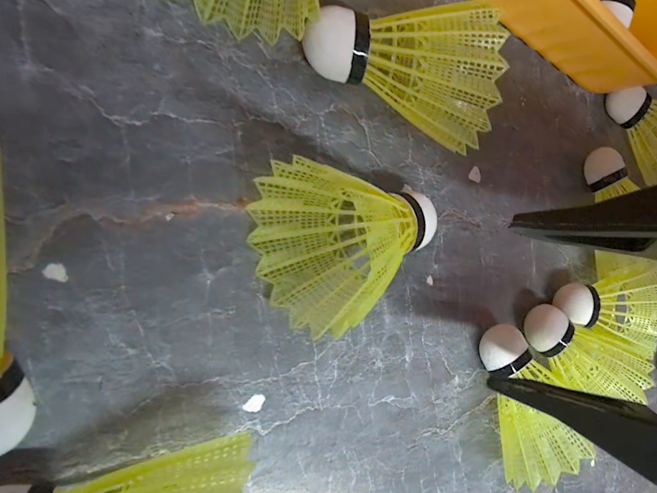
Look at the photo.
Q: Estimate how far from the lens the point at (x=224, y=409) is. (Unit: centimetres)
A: 21.5cm.
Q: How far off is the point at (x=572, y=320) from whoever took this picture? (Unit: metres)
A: 0.289m.
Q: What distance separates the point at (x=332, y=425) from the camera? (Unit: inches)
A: 9.3in.
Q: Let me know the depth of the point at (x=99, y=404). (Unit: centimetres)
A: 19.7cm.
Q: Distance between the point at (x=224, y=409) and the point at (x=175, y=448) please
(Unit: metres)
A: 0.021m.
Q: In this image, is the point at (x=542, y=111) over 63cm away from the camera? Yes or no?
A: No.
